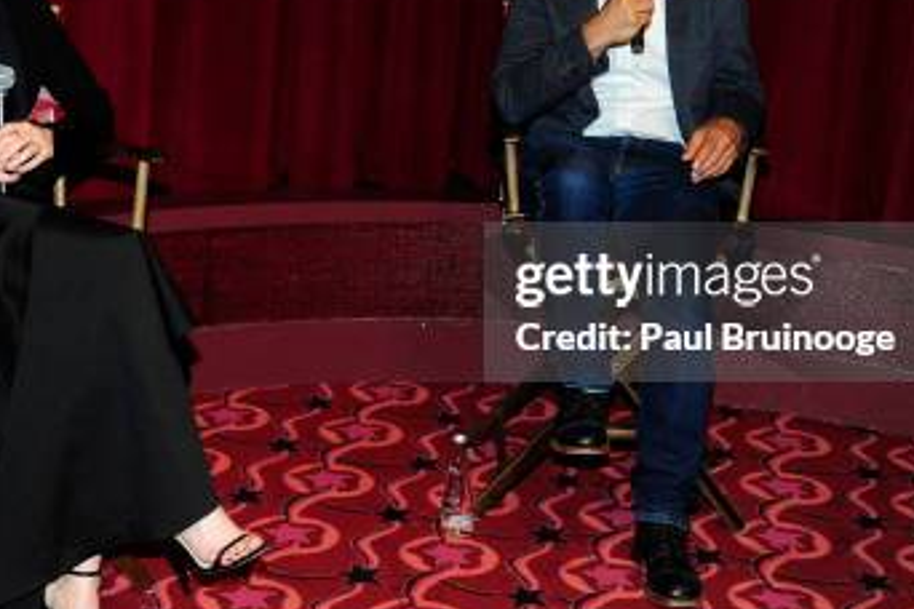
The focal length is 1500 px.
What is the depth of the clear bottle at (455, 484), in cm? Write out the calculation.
Opposite edges: (457, 432), (457, 536)
True span ≈ 23.4 cm
Span in pixels = 536 - 432 = 104 px
Distance from the camera = focal length × true span / span in pixels = 1500 × 23.4 / 104 = 337.5 cm
